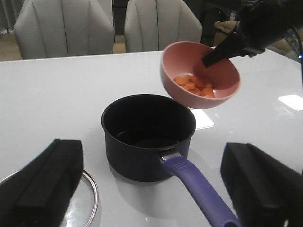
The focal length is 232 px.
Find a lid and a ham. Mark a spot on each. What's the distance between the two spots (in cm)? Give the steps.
Lid: pixel (87, 198), depth ~ 37.3 cm
Ham: pixel (195, 85), depth ~ 40.4 cm
Difference in the image plane ~ 25.5 cm
Depth difference = 40.4 - 37.3 = 3.1 cm
Straight-line distance = sqrt(difference in the image plane**2 + depth difference**2) = sqrt(25.5**2 + 3.1**2) = 25.7 cm
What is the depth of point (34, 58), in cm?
117.5
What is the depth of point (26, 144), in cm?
46.8
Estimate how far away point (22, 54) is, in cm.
114.3
